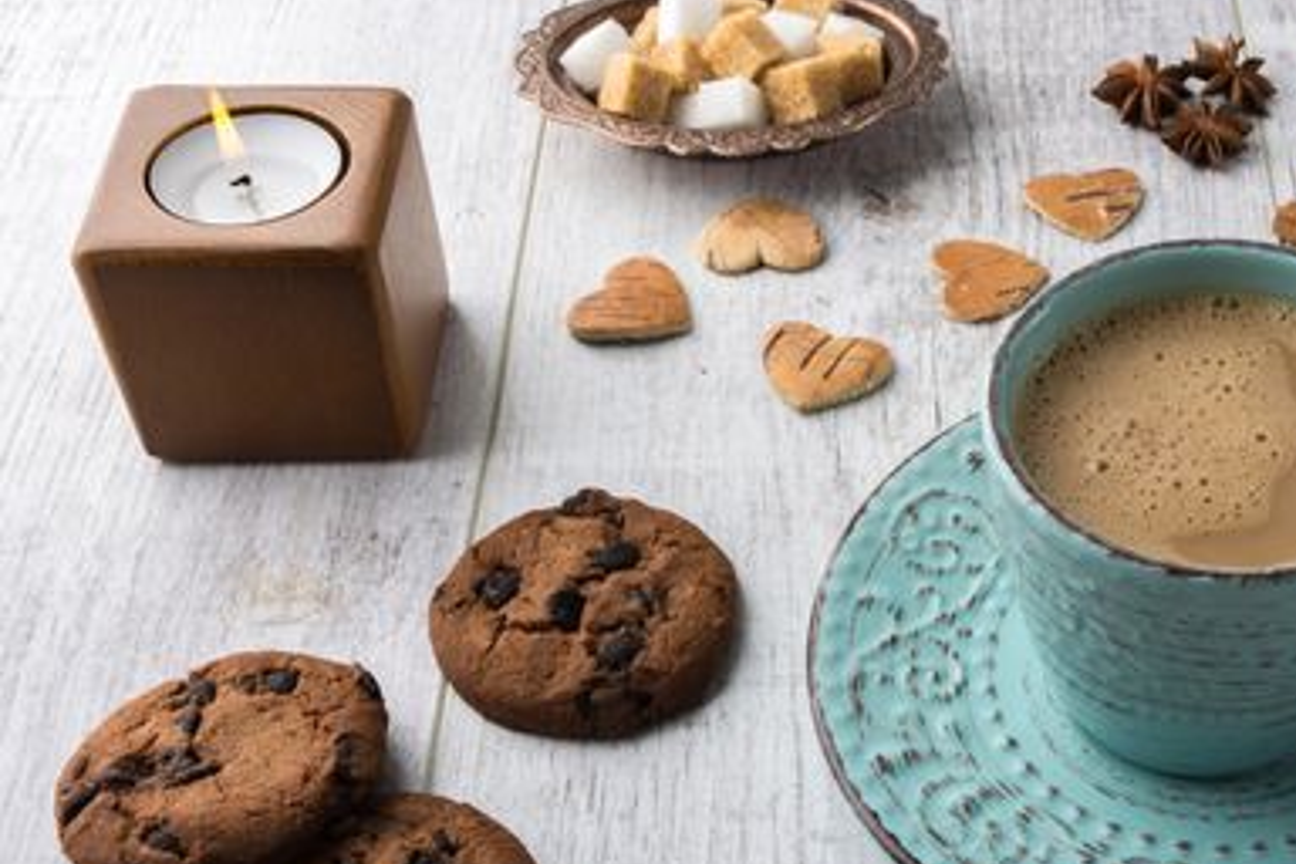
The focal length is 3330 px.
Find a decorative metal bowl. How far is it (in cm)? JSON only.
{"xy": [740, 143], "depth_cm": 80.4}
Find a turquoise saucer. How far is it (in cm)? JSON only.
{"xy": [1203, 845], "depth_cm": 64.3}
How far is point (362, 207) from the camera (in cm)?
71.7
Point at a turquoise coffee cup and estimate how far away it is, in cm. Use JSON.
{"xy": [1189, 619], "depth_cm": 60.8}
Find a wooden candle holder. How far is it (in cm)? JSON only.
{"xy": [271, 291], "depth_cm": 71.3}
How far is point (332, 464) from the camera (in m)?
0.75
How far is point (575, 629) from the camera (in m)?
0.69
